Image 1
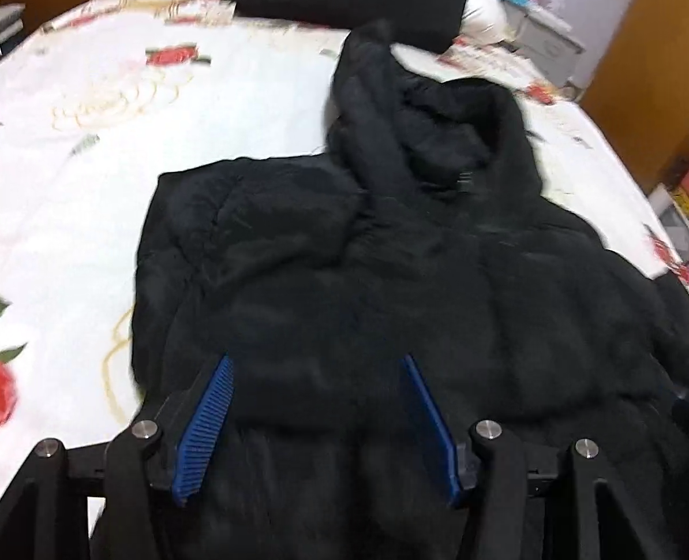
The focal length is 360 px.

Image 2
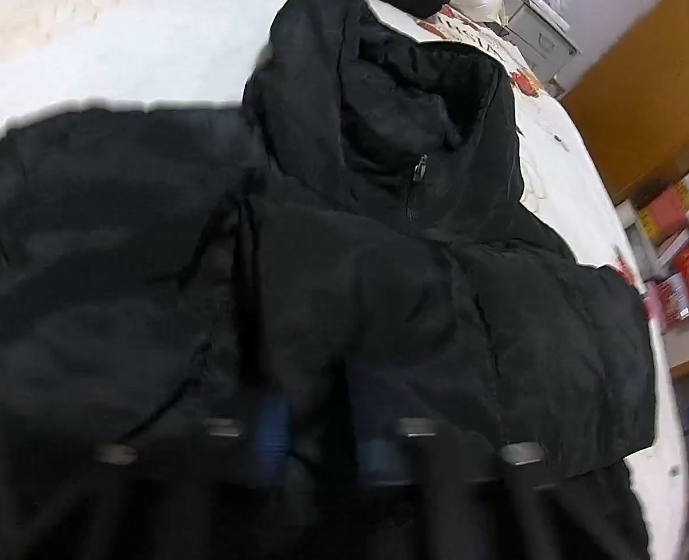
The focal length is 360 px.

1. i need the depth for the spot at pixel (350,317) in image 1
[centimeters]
18.7 centimetres
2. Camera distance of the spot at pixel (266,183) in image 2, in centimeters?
14.2 centimetres
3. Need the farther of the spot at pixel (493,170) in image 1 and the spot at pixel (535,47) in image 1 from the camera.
the spot at pixel (535,47) in image 1
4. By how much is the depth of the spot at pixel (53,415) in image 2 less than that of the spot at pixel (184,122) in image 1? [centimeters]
25.9 centimetres
